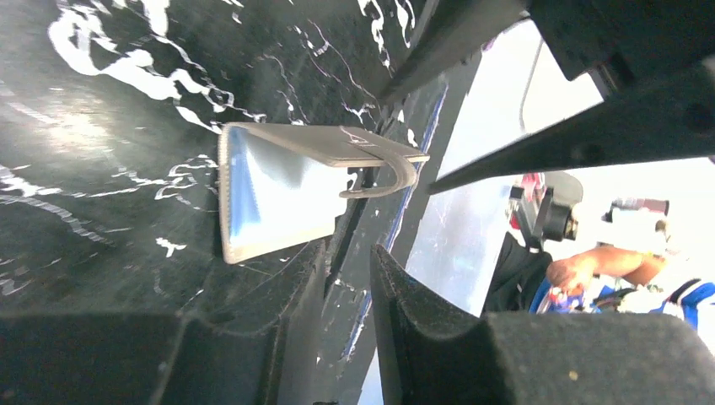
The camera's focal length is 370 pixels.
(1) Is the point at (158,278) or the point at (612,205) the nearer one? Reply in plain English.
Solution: That's the point at (158,278).
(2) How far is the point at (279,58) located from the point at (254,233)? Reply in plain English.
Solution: approx 0.109 meters
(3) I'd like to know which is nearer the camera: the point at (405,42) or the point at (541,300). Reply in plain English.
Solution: The point at (405,42) is nearer the lens.
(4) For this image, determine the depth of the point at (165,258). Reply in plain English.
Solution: That's 0.192 meters.
